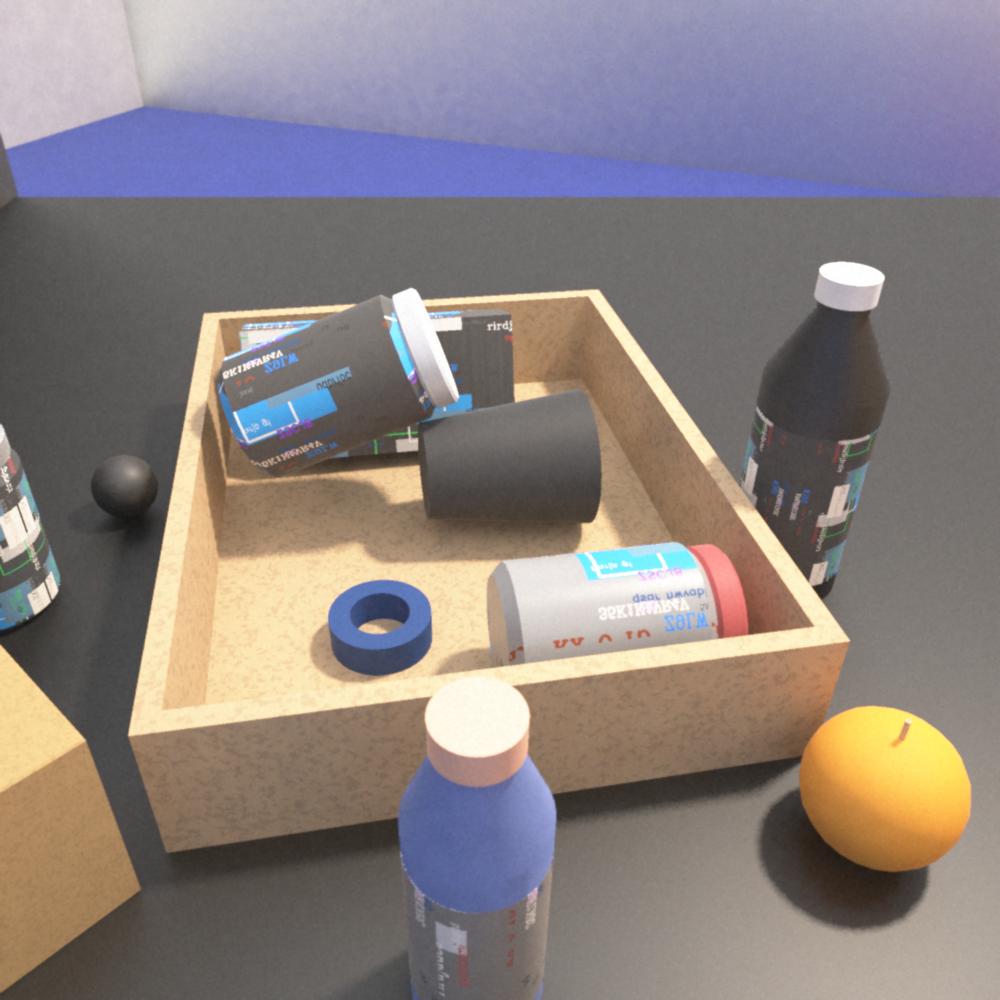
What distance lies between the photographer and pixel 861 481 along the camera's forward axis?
490 millimetres

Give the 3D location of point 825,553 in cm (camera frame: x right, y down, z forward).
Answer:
(18.1, 3.0, 50.8)

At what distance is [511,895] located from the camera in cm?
27.7

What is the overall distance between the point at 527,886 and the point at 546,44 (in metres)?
3.81

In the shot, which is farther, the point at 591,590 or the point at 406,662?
the point at 406,662

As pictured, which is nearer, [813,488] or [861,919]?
[861,919]

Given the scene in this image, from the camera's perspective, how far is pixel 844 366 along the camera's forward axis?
1.475ft

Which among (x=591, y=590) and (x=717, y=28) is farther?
(x=717, y=28)

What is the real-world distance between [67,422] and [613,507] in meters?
0.41

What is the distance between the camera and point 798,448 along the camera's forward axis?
471 mm

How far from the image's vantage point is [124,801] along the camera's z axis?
1.354 feet

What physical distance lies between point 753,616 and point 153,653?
28.8cm

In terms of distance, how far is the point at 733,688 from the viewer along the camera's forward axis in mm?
401

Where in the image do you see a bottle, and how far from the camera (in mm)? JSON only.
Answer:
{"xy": [819, 423], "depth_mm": 459}

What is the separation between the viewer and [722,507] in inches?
19.37

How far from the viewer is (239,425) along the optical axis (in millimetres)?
513

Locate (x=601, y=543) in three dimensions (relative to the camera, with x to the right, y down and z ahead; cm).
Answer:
(6.3, 2.7, 56.9)

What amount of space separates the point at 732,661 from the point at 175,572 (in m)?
0.26
